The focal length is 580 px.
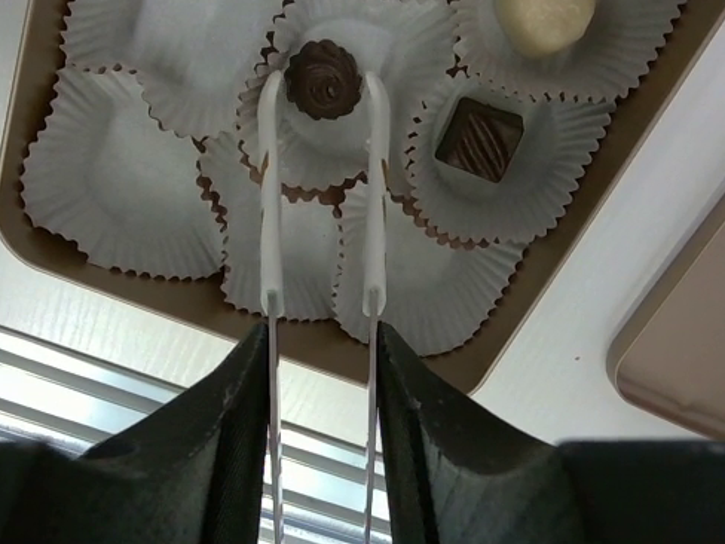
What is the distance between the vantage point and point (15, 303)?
0.260 metres

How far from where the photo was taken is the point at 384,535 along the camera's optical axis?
13.18 inches

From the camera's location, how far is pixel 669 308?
276 millimetres

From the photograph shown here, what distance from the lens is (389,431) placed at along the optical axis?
0.114m

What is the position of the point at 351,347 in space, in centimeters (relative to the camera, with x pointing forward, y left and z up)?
(24.0, 0.5, -3.1)

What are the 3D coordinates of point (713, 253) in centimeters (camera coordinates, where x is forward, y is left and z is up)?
(26.4, -15.5, 0.8)

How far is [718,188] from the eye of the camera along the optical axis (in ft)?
0.829

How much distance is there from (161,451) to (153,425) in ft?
0.042

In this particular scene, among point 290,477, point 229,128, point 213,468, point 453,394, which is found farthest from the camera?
point 290,477

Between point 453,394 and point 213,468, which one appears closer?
point 213,468

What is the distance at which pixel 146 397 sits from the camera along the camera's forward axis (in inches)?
11.31

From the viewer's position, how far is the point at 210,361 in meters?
0.280

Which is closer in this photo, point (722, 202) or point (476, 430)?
point (476, 430)

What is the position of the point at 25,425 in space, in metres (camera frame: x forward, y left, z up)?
(0.291, 0.173, -0.079)

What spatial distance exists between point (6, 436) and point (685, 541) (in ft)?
1.101

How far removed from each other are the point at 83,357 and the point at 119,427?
0.143 feet

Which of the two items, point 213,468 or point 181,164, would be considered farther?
point 181,164

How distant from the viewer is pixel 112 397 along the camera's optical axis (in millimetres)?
286

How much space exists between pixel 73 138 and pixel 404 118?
0.122 m

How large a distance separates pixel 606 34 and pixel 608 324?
0.136 meters

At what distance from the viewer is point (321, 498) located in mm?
323

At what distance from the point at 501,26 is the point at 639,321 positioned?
15.1 cm

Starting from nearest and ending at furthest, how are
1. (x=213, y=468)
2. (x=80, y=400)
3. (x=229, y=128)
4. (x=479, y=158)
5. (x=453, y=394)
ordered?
(x=213, y=468)
(x=453, y=394)
(x=229, y=128)
(x=479, y=158)
(x=80, y=400)
